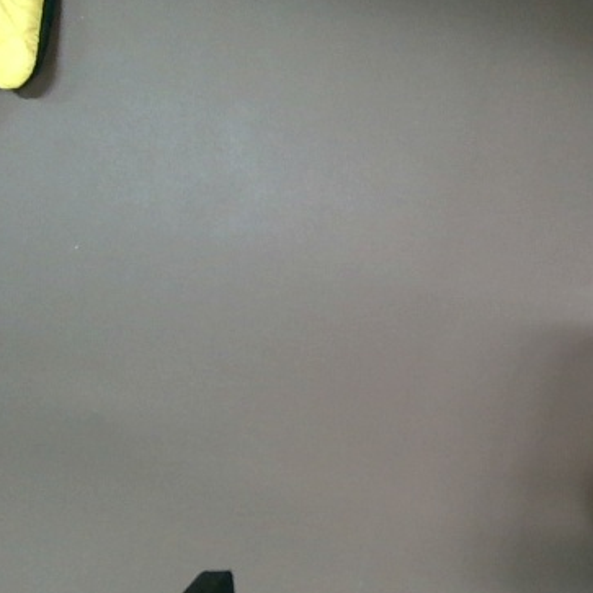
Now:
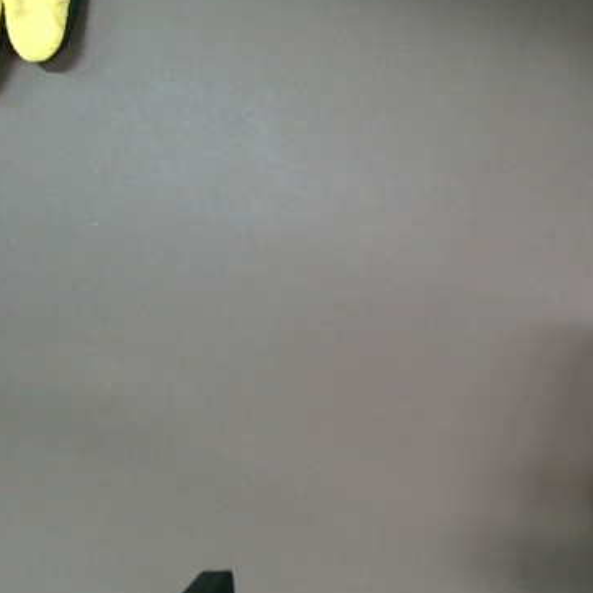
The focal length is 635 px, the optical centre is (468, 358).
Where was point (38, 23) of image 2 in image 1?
[10, 51]
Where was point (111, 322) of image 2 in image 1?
[96, 343]
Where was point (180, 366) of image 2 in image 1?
[166, 384]
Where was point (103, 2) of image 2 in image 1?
[74, 26]
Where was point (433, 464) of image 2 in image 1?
[423, 472]
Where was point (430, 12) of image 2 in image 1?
[398, 18]
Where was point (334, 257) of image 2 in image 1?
[313, 268]
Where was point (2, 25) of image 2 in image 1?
out of view
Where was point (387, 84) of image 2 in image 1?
[359, 92]
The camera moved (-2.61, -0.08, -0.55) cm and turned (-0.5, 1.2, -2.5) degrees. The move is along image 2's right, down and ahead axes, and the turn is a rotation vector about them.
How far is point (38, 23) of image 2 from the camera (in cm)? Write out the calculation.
In image 1: (10, 51)
Lens distortion: small
Corrected for the turn = (10, 51) rotated by (0.5, -1.2, 2.5) degrees = (2, 19)
Shift in x = 2 − 38 = -36 px
Pixels from centre = 2 − 468 = -466 px
Depth = (focal length × move right − pixels from centre × move ahead) / shift = (635 × (-2.61) − (-466) × (-0.55)) / (-36) = (-1657.35 − 256.3) / (-36) = -1913.65 / (-36) = 53.2 cm
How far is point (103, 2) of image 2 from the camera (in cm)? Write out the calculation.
In image 1: (74, 26)
Lens distortion: small
Corrected for the turn = (74, 26) rotated by (0.5, -1.2, 2.5) degrees = (69, -3)
Shift in x = 69 − 103 = -34 px
Pixels from centre = 69 − 468 = -399 px
Depth = (focal length × move right − pixels from centre × move ahead) / shift = (635 × (-2.61) − (-399) × (-0.55)) / (-34) = (-1657.35 − 219.45) / (-34) = -1876.8 / (-34) = 55.2 cm
